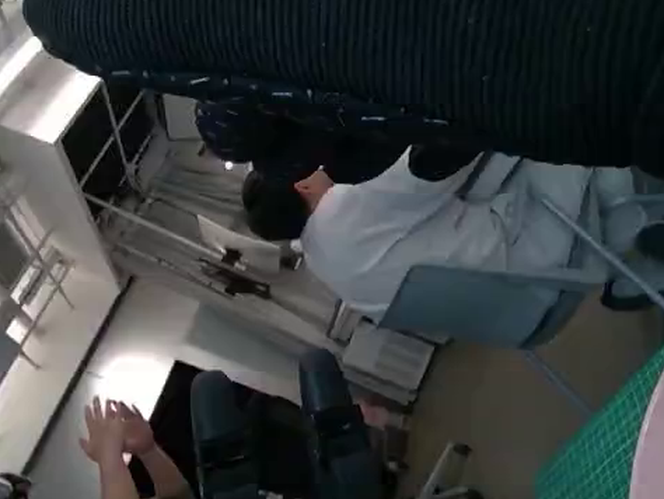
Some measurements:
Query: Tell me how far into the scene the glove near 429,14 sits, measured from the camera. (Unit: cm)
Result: The glove near 429,14 is at a depth of 7.1 cm.
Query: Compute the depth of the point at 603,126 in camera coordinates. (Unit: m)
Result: The estimated depth of the point at 603,126 from the camera is 0.071 m.
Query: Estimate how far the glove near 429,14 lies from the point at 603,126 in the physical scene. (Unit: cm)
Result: As the crow flies, the point at 603,126 to the glove near 429,14 is 2.5 cm.
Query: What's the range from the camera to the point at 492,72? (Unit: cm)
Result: From the lens, the point at 492,72 is about 7.1 cm away.
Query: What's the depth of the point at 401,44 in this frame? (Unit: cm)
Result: Relative to the camera, the point at 401,44 sits at a depth of 7.2 cm.
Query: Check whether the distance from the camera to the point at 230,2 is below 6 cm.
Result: Nope
